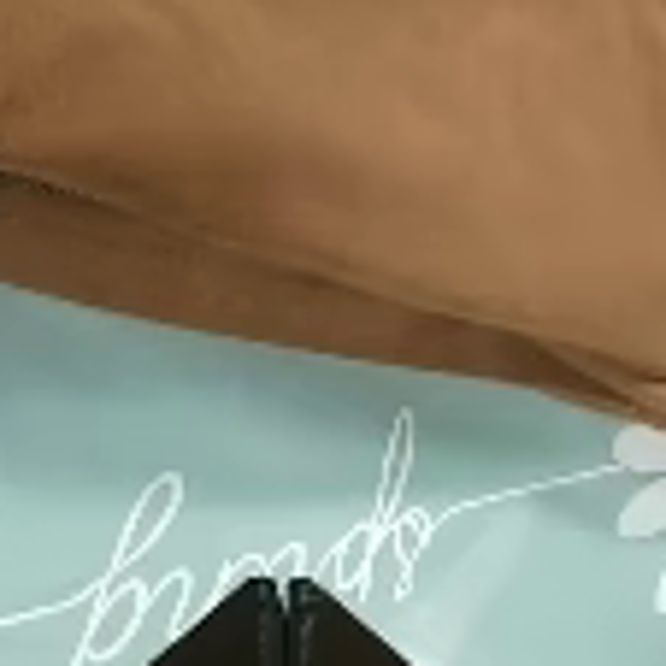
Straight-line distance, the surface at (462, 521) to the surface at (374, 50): 4.5 inches.
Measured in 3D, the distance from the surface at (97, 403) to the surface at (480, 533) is 4.4 inches.
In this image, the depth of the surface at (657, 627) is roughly 15.4 inches.
